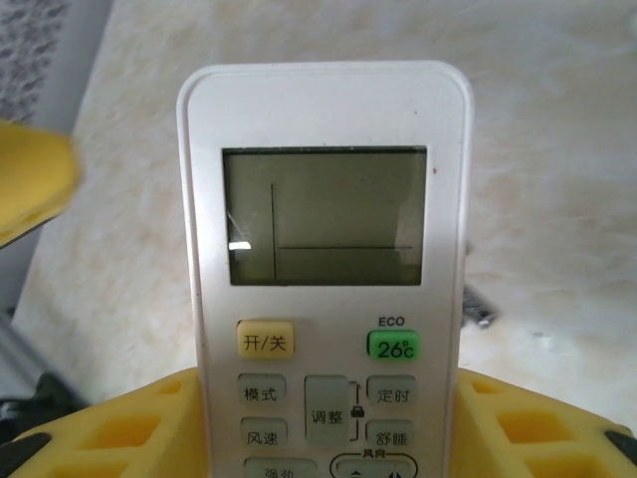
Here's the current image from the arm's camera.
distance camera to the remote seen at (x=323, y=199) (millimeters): 75
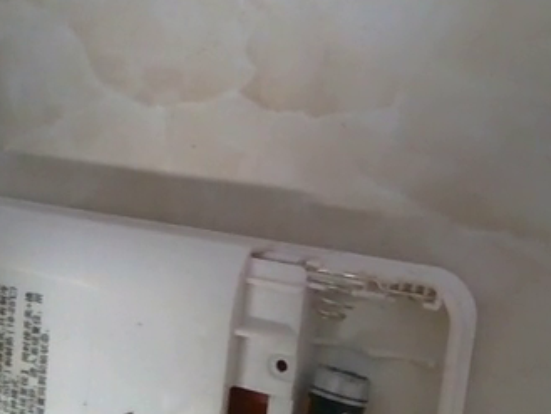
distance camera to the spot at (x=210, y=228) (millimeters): 128
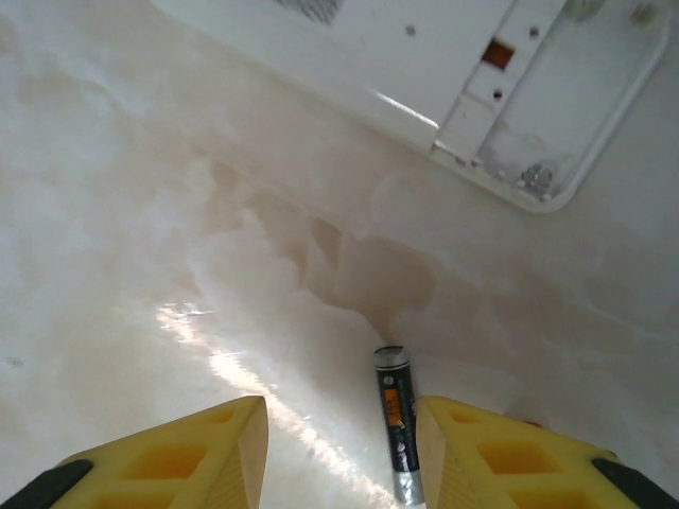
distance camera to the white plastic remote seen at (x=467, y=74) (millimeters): 96
